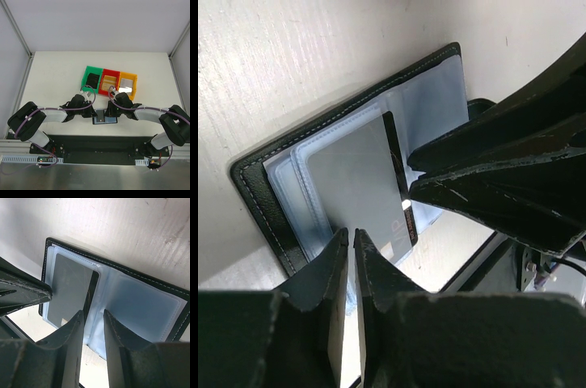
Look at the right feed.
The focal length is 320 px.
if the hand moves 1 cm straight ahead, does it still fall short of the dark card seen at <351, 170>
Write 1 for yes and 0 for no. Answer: 1
